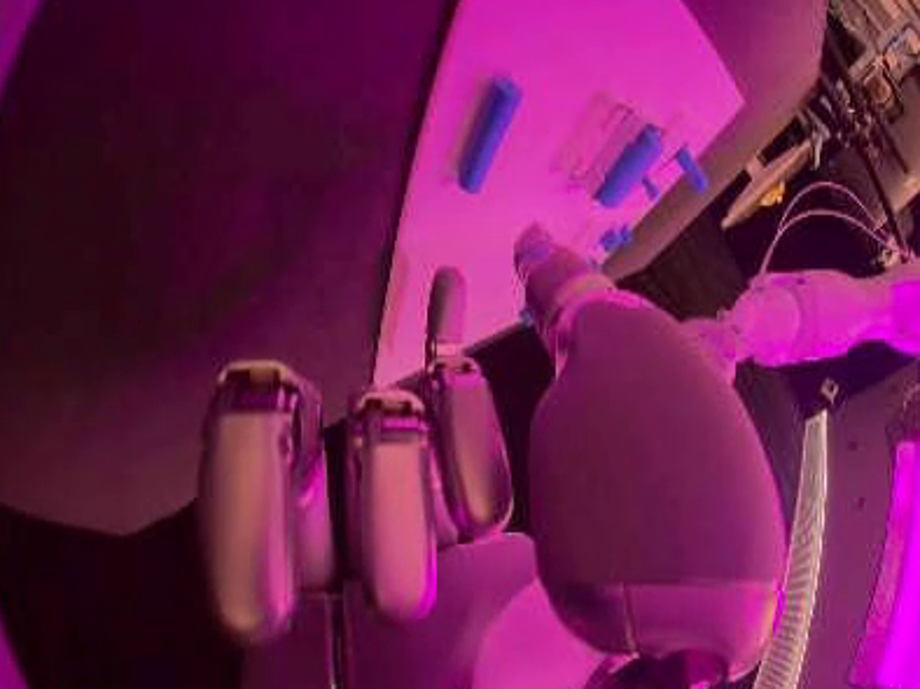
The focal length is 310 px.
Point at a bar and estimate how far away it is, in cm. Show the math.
Pixel: (491, 129)
Endpoints: (464, 184), (509, 82)
Span in the image = sqrt((509 - 464)^2 + (184 - 82)^2) = 111 px
Actual span: about 4.7 cm
Distance from the camera = focal length * actual span / span in the image = 310 * 4.7 / 111 = 13.1 cm
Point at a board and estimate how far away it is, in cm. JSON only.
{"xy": [559, 8], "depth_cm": 10.6}
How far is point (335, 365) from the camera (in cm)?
25.9
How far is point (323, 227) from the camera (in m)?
0.14
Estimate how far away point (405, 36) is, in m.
0.09
